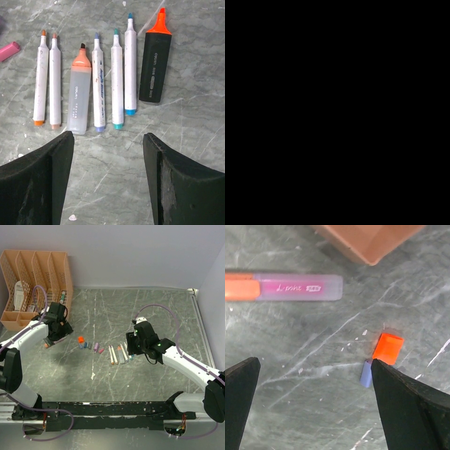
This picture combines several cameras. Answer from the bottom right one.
I need to move sideways to line up with the blue cap at column 366, row 373, and the move is 6 cm right.
With respect to the fingers, the loose orange cap at column 387, row 348 is located on the right.
The straight-line distance between the gripper tips and the highlighter at column 299, row 287 is 7 cm.
The along-axis distance from the fingertips to the loose orange cap at column 387, row 348 works out to 5 cm.
